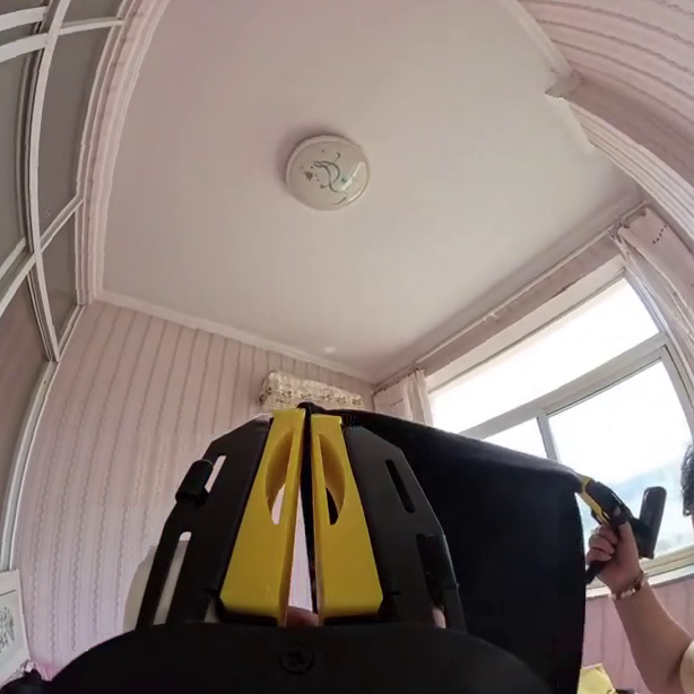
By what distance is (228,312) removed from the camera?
2348 mm

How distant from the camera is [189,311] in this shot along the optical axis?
7.469 ft

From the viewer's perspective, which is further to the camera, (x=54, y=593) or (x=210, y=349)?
(x=210, y=349)

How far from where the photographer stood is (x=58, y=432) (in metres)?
1.44

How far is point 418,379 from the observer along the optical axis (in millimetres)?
2919

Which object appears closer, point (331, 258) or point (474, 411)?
point (331, 258)

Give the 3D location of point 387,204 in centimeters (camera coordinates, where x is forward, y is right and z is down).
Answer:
(180.7, 24.6, -84.2)

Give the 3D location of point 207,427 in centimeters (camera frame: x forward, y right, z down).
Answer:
(206.8, -99.3, 55.5)

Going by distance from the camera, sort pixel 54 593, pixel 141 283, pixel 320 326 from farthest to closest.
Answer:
pixel 320 326
pixel 141 283
pixel 54 593

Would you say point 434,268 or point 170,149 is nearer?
point 170,149

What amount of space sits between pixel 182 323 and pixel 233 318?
0.44 m

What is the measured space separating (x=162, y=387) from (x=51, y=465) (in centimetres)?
95.3

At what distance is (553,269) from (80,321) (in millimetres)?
3640

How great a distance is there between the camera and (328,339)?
2.70m

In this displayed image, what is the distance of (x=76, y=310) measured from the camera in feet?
6.01

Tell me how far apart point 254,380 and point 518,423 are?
2178mm

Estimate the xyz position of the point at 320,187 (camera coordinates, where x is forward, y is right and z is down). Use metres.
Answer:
(1.573, -0.118, -0.837)

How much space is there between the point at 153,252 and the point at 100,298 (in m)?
0.72

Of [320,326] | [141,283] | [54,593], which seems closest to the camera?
[54,593]

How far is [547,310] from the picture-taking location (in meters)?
2.32

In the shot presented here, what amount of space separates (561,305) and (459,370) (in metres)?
1.08

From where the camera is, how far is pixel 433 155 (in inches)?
62.17

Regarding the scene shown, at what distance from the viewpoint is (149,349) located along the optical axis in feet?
6.91
